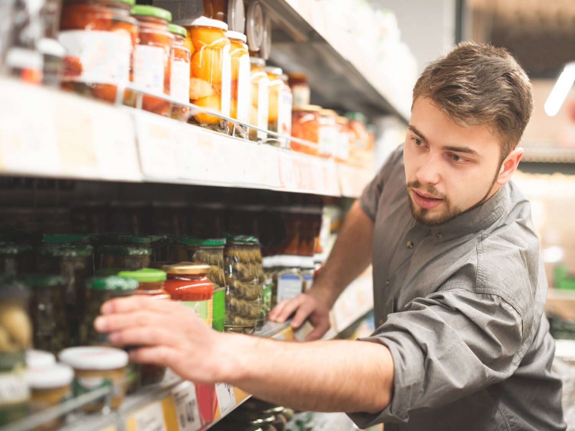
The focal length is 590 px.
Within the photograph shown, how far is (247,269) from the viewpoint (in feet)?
4.80

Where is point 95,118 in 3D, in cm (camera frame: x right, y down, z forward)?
(-24, -12, 73)

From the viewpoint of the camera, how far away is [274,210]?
81.6 inches

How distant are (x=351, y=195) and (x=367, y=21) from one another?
37.8 inches

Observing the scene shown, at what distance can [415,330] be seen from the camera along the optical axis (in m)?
1.16

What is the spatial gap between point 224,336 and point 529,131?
21.9 ft

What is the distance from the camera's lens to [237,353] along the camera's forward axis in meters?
0.91

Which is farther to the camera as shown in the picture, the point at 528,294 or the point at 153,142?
the point at 528,294

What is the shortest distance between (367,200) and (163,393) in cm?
136

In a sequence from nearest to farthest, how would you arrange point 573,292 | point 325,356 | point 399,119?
1. point 325,356
2. point 399,119
3. point 573,292

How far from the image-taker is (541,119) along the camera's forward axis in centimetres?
680

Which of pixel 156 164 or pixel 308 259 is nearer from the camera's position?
pixel 156 164

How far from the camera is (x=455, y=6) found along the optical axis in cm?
418

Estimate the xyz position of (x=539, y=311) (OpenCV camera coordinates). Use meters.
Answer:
(0.66, 0.25, 1.55)

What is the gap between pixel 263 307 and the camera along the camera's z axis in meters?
1.60

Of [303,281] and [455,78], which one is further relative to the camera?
[303,281]

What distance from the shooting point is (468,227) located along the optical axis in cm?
150

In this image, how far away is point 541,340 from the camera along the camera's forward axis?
65.5 inches

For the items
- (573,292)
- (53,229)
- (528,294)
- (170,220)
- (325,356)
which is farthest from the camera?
(573,292)

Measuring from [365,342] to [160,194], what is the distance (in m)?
1.32

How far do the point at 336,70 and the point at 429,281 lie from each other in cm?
124

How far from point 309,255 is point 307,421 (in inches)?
21.5

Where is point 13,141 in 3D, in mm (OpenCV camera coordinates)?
(-276, -74, 595)
